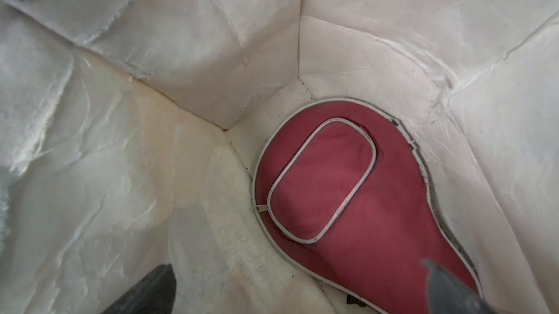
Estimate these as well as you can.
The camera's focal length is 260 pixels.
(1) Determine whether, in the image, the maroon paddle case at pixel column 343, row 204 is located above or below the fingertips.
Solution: The maroon paddle case at pixel column 343, row 204 appears above the fingertips in the image.
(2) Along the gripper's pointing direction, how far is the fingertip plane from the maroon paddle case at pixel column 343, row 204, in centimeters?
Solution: 16.9 centimeters forward.
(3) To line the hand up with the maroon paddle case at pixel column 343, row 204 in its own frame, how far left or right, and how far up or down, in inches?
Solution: You'd move 1.8 inches right and 4.3 inches down.
